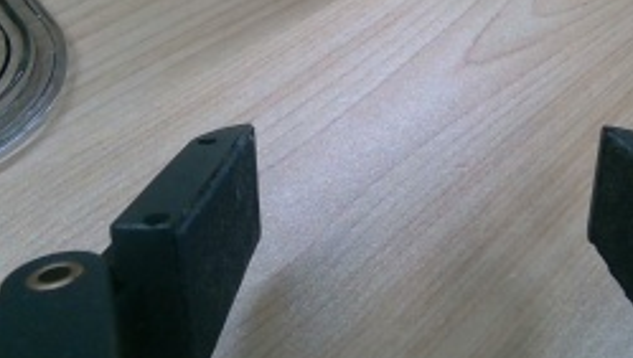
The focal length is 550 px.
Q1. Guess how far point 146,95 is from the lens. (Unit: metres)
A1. 0.142 metres

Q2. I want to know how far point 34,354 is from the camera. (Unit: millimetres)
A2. 57 millimetres

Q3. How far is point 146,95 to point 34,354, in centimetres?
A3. 9.4 centimetres

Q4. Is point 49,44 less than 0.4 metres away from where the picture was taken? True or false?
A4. true

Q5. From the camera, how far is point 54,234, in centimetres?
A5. 12.3 centimetres

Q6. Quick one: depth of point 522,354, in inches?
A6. 4.2 inches

